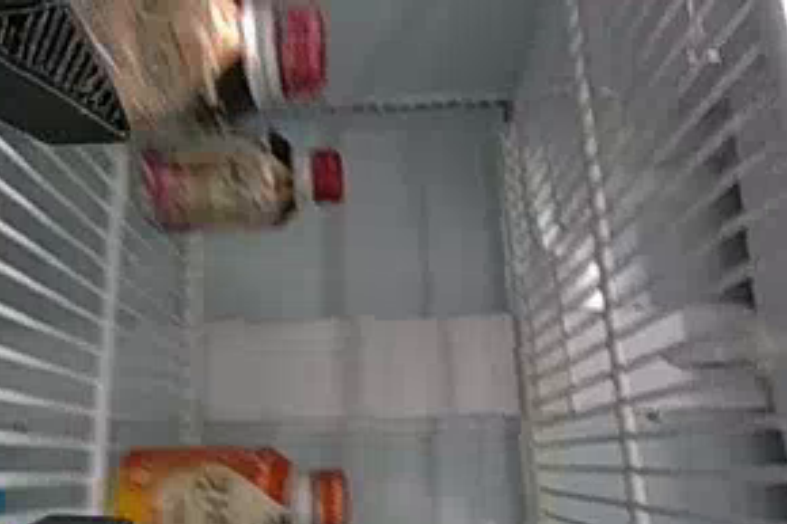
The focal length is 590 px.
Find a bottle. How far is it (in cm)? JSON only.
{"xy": [221, 503], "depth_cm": 30.9}
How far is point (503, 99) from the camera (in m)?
0.526
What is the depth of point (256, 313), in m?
0.522
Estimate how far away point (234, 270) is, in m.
0.534
